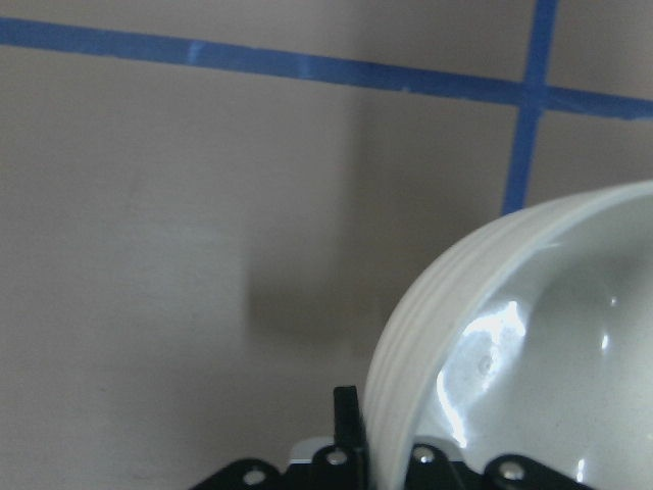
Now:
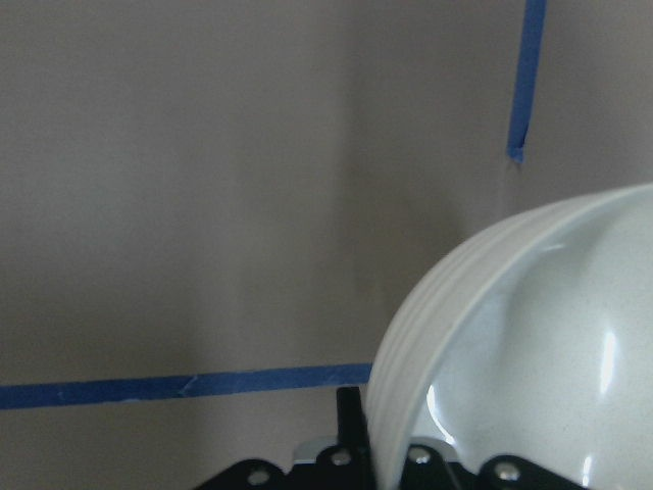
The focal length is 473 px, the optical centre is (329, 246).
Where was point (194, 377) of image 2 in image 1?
out of view
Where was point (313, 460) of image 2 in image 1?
on the gripper
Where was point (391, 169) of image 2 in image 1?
out of view
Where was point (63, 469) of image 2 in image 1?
out of view
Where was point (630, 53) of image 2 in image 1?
out of view
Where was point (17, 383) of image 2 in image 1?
out of view
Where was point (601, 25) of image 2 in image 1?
out of view
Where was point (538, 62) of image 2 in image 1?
out of view
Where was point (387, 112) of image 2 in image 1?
out of view
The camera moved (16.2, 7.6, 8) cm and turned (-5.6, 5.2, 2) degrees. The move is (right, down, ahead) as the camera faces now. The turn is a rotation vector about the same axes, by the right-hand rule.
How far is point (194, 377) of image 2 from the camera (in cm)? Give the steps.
Same point in image 1: out of view, so can't triangulate
Estimated depth ≈ 19.7 cm
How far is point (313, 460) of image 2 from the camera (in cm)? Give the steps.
Same point in image 1: it moves with the camera, so can't triangulate
Estimated depth ≈ 11.6 cm
